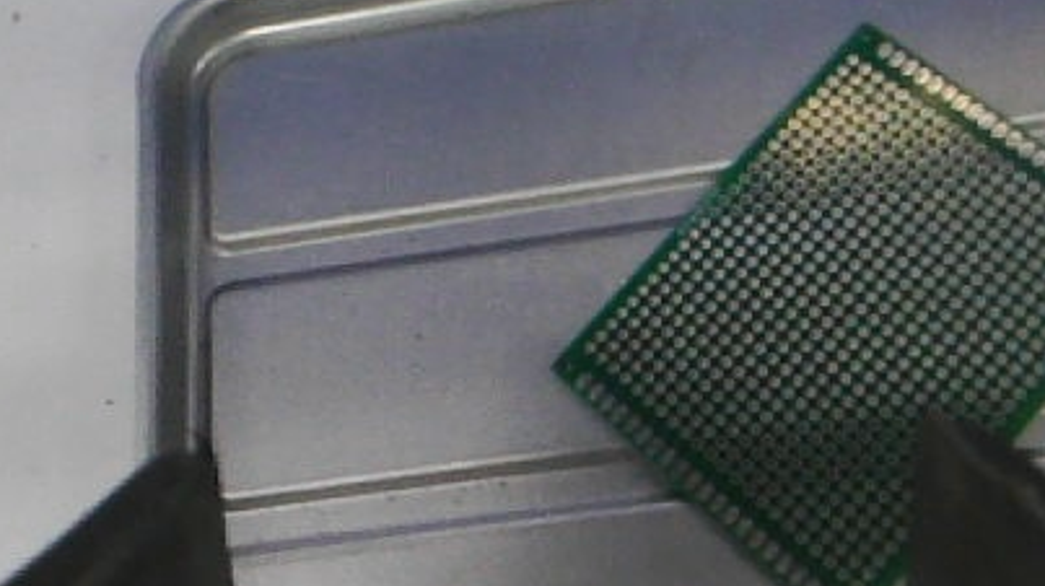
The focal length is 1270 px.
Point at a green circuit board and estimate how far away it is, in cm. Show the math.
Position in the image: (862, 320)
Edges: (696, 507), (1016, 125)
Size in the image = sqrt((1016 - 696)^2 + (507 - 125)^2) = 498 px
Real size ≈ 8.2 cm
Distance from the camera = focal length * real size / size in the image = 1270 * 8.2 / 498 = 20.9 cm
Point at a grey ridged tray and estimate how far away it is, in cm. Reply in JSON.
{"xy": [398, 3], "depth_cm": 23.6}
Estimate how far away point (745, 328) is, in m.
0.206
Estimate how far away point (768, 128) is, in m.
0.218
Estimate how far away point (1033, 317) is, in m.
0.200
